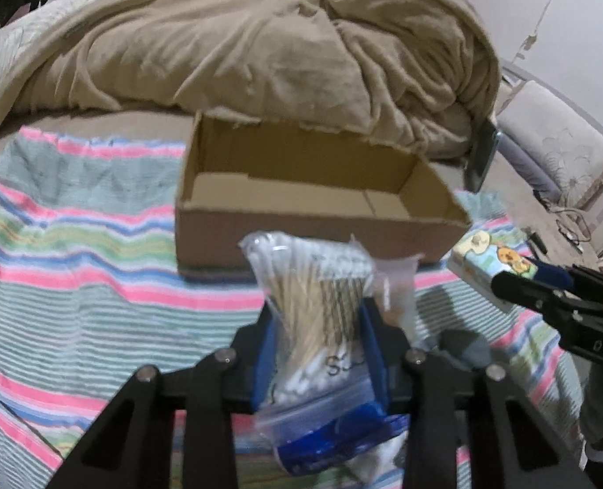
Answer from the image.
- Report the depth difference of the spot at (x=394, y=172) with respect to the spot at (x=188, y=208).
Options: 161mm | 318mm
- 161mm
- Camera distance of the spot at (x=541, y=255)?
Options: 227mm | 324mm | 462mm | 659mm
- 462mm
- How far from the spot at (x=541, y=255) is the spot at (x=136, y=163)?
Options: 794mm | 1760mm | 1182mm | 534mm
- 794mm
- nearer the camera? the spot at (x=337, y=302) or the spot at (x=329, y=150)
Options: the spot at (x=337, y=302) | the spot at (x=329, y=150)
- the spot at (x=337, y=302)
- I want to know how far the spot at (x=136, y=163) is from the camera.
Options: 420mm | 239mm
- 239mm
